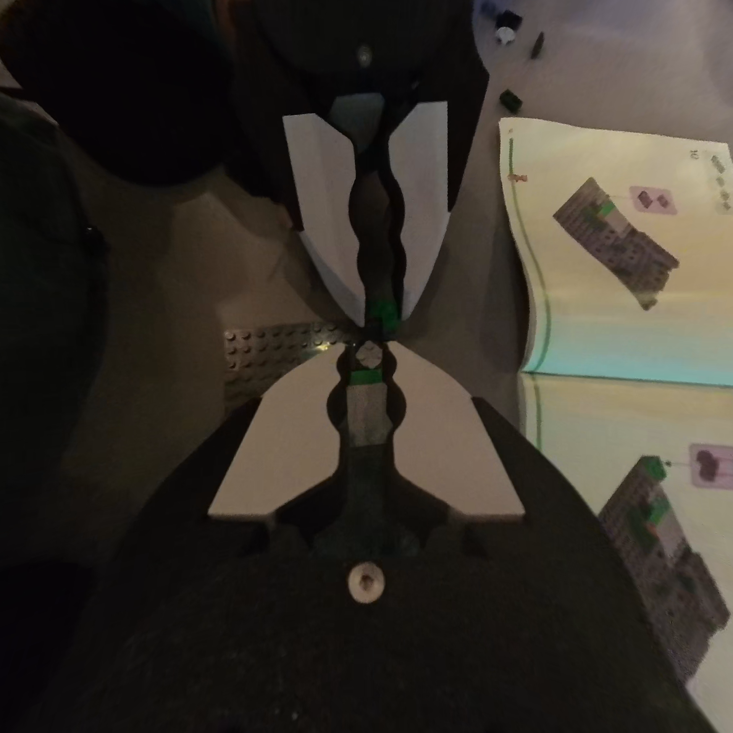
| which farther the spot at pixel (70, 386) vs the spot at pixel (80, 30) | The spot at pixel (80, 30) |
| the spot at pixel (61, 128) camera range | 8 inches |
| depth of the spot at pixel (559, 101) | 9 inches |
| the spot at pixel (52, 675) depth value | 5 inches |
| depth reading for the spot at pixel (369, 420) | 6 inches |
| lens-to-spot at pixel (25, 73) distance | 8 inches |
